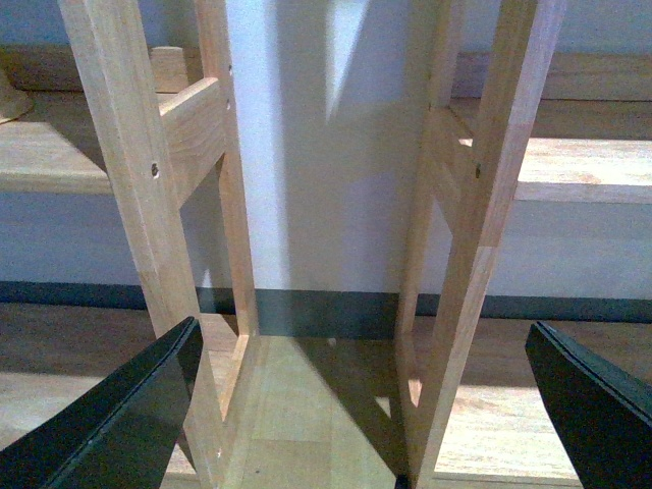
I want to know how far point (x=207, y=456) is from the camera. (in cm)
47.5 cm or so.
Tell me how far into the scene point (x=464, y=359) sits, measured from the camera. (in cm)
39.8 cm.
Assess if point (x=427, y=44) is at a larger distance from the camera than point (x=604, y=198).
Yes.
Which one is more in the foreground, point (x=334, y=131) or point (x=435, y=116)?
Point (x=435, y=116) is nearer the lens.
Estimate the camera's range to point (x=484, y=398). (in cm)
Approximately 59.6 cm.
